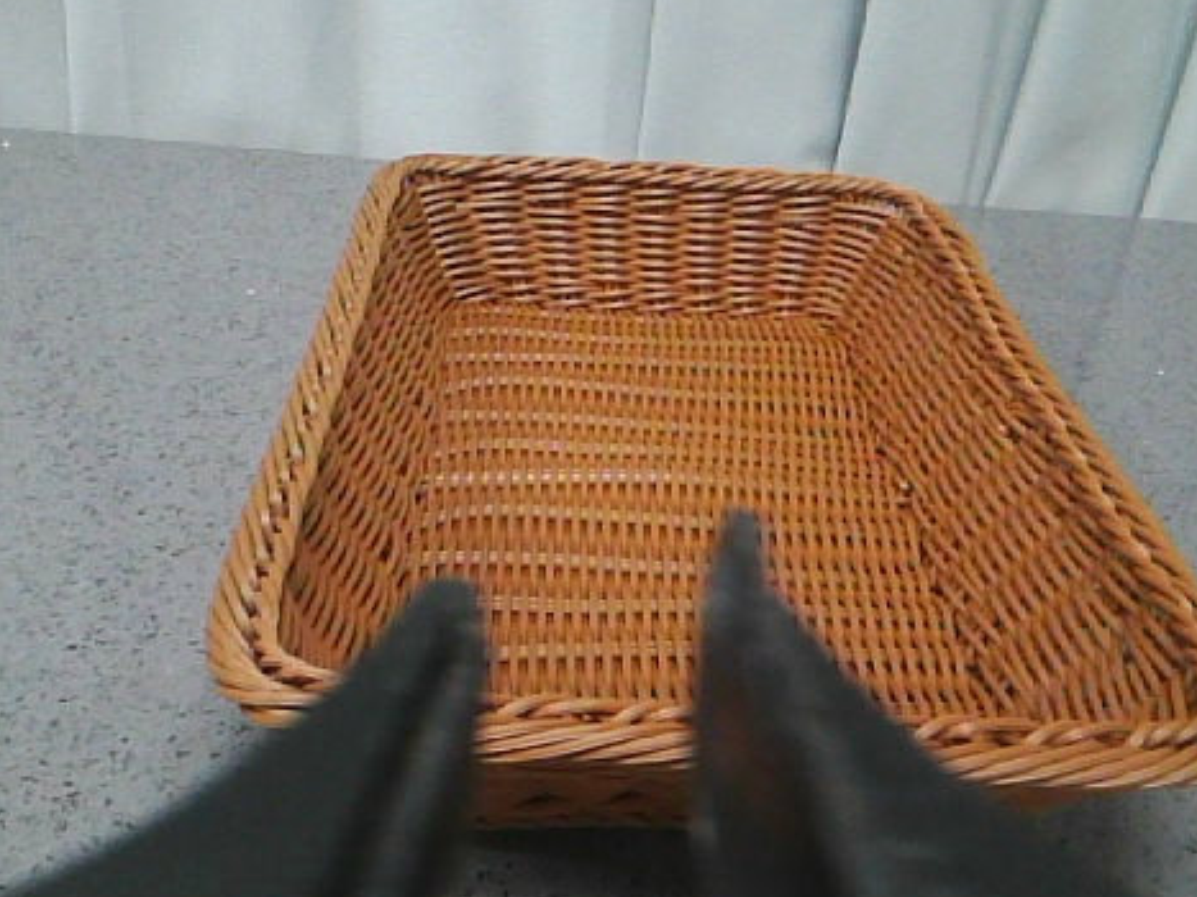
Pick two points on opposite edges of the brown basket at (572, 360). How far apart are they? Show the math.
True size ≈ 24.3 cm
Edges: (252, 490), (1134, 490)
Size in the image = 1134 - 252 = 882 px
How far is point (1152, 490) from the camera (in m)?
0.486
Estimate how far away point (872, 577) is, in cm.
40.5
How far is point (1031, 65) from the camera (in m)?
0.698
